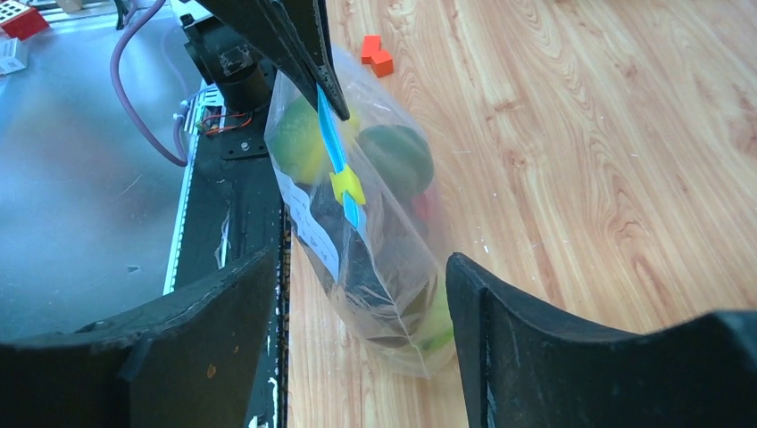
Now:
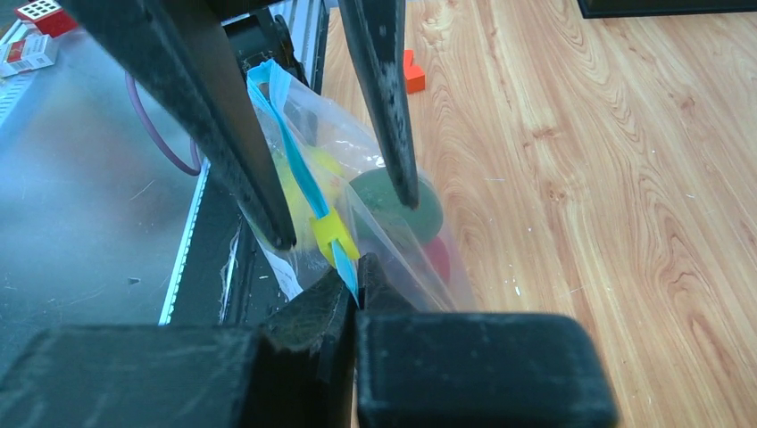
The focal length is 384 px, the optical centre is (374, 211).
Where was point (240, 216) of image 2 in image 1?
[229, 201]
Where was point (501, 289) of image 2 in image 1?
[471, 248]
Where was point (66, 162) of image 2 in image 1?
[52, 163]
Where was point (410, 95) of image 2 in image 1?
[380, 79]
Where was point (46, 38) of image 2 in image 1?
[15, 42]
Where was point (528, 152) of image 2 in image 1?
[490, 124]
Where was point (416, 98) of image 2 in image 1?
[385, 81]
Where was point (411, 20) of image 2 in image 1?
[376, 6]
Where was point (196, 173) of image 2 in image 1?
[184, 164]
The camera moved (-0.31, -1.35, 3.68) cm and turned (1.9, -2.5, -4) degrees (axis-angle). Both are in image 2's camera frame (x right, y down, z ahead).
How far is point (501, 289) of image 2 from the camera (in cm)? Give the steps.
Same point in image 1: (471, 248)
Lens distortion: small
Without the rotation = (471, 248) rotated by (-1.9, 2.5, 4) degrees = (486, 269)
Disparity in y = 269 - 289 = -20 px
Pixels from centre = 269 - 211 = 58 px
Depth = (focal length * move down - pixels from centre * move ahead) / disparity = (384 * (-1.35) - 58 * 3.68) / (-20) = (-518.4 - 213.44) / (-20) = -731.84 / (-20) = 36.6 cm
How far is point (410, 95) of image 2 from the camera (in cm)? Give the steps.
Same point in image 1: (380, 79)
Lens distortion: small
Without the rotation = (380, 79) rotated by (-1.9, 2.5, 4) degrees = (405, 94)
Disparity in x = 405 - 410 = -5 px, too small to triangulate
Depth ≈ 52.1 cm
